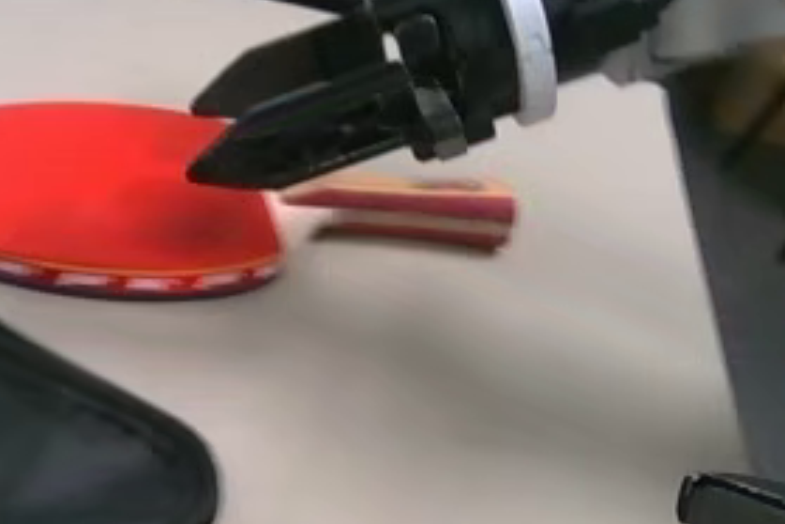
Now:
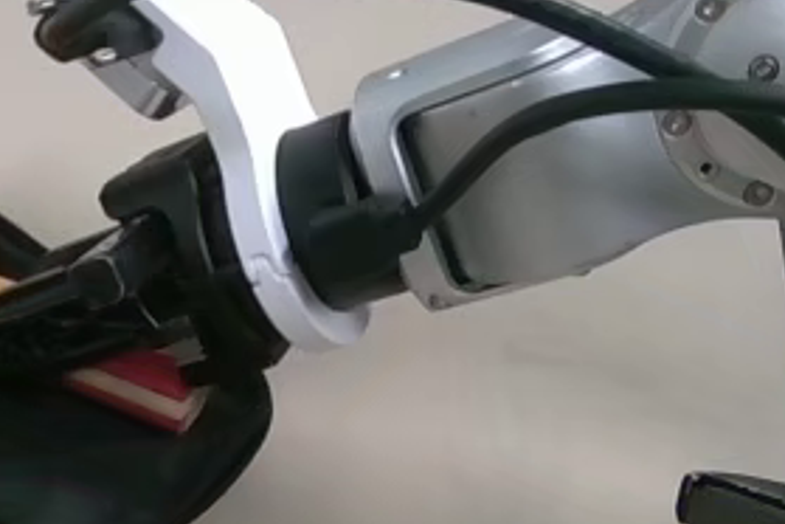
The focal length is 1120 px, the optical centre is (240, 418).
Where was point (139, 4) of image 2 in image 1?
moved
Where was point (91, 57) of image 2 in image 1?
moved
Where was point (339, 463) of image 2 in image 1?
out of view
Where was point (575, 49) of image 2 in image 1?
moved
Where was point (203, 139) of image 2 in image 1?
moved
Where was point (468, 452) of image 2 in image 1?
out of view
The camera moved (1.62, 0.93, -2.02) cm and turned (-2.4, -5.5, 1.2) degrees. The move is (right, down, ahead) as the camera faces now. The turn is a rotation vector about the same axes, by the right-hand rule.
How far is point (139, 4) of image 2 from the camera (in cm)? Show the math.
In image 1: it moved, so can't triangulate
Depth by eye: about 24.2 cm
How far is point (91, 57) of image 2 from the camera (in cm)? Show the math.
In image 1: it moved, so can't triangulate
Depth by eye: about 25.2 cm
